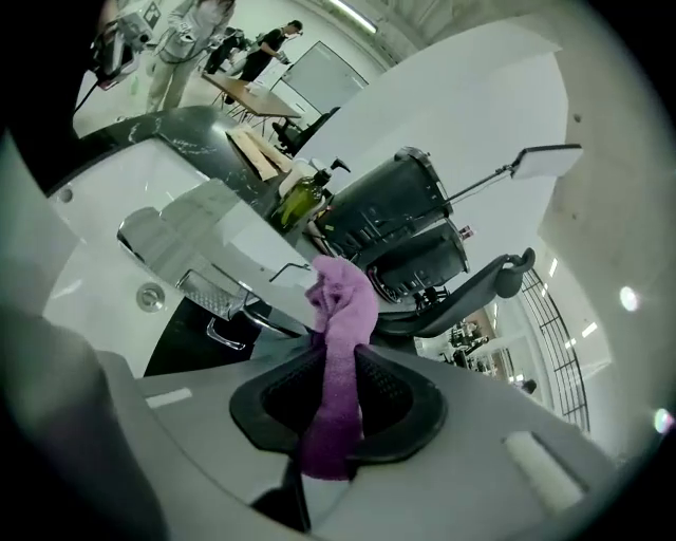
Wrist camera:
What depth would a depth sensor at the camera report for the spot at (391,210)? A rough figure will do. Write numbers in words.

Forty-one inches

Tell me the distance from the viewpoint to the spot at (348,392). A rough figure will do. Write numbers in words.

Four inches

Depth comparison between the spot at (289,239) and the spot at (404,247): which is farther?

The spot at (404,247)

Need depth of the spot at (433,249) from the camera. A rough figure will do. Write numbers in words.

Fifty-five inches

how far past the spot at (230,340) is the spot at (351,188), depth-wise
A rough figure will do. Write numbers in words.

Thirty-six inches

